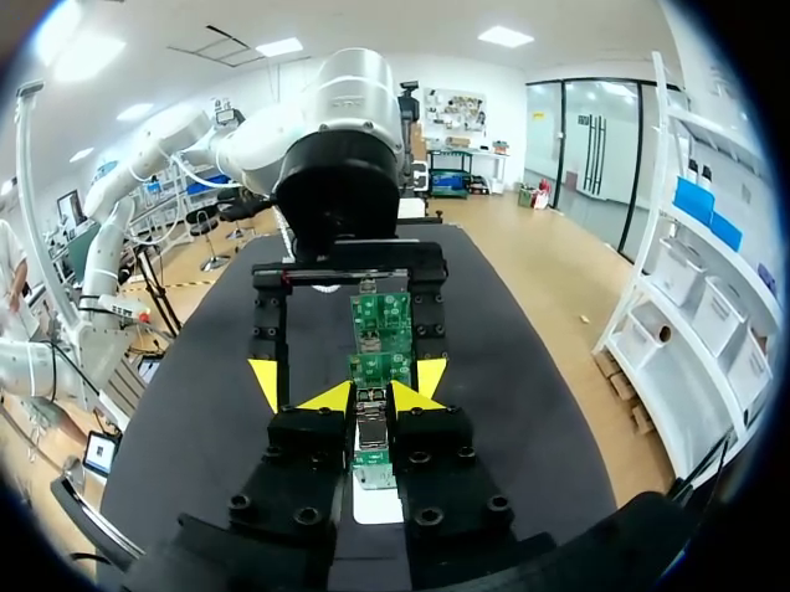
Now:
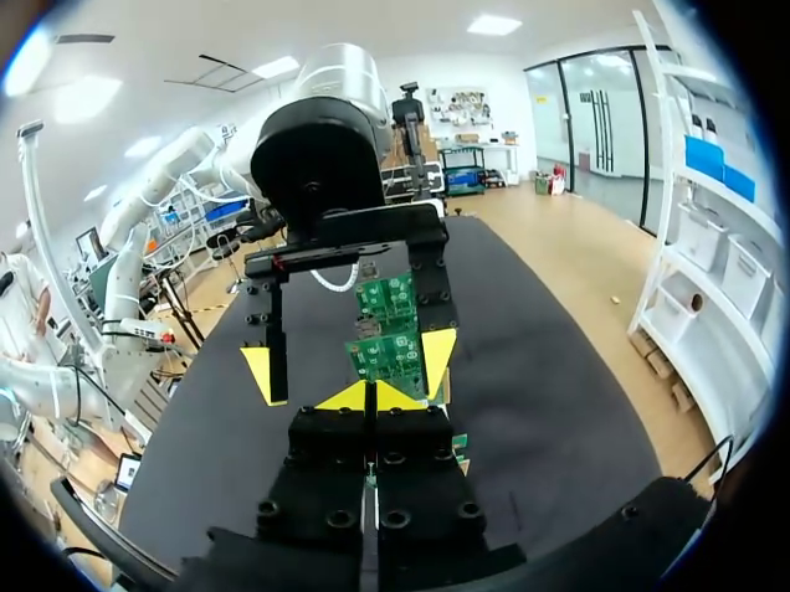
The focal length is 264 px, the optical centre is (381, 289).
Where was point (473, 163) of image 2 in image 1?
[460, 167]
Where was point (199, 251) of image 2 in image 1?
[176, 223]
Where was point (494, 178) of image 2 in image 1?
[479, 184]
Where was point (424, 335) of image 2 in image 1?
[419, 362]
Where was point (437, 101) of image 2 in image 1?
[434, 102]
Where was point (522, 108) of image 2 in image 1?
[517, 120]
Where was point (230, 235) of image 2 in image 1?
[210, 211]
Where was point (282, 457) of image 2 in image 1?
[261, 453]
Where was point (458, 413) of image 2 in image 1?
hidden
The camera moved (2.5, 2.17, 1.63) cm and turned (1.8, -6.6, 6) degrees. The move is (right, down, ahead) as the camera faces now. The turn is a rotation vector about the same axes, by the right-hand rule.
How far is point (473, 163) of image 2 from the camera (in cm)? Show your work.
In image 1: (460, 167)
Lens distortion: too large to triangulate
Estimated depth ≈ 370.2 cm
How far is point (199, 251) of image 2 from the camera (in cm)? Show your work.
In image 1: (176, 223)
Lens distortion: too large to triangulate
Estimated depth ≈ 419.3 cm
